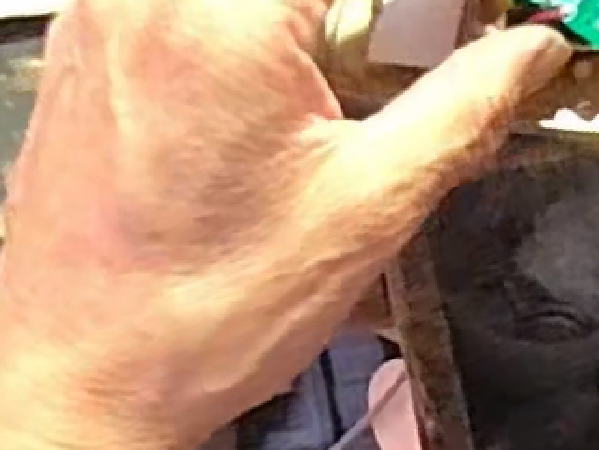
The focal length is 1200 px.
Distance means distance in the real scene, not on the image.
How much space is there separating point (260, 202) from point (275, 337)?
27 mm

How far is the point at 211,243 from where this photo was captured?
22.6cm

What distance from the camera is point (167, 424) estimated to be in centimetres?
23.2

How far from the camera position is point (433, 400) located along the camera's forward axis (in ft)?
1.148

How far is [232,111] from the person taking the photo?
0.710 feet

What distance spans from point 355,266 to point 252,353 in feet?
0.084

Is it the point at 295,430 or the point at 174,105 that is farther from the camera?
the point at 295,430

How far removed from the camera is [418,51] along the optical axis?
287mm

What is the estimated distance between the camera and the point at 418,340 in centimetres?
35.7

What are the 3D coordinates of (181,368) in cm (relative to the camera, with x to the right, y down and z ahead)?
(-2.1, 2.6, 22.8)

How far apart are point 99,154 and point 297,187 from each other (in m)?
0.036

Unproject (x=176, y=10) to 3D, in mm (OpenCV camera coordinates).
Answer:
(-22, -38, 215)

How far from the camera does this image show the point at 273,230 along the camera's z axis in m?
0.229

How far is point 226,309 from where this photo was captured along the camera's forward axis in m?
0.228

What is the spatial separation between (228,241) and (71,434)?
0.145 feet

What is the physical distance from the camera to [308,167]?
230 millimetres

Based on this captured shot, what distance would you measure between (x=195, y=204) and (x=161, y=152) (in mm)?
11

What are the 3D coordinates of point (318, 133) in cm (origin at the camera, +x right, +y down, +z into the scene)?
(0.4, -1.8, 23.3)

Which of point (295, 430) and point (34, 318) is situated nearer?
point (34, 318)
